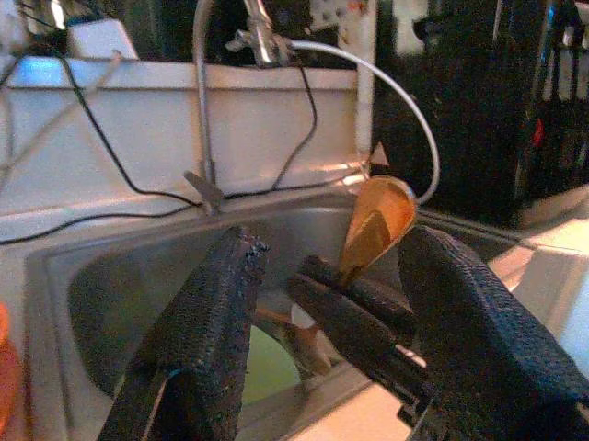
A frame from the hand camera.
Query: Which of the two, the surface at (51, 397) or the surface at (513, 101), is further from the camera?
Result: the surface at (513, 101)
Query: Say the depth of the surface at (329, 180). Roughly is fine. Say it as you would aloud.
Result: thirty-two inches
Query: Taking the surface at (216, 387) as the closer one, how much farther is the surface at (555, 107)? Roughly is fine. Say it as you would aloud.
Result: eighteen inches
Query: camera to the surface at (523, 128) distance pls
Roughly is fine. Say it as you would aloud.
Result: twenty inches
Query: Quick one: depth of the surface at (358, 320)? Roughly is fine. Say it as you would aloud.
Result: eight inches
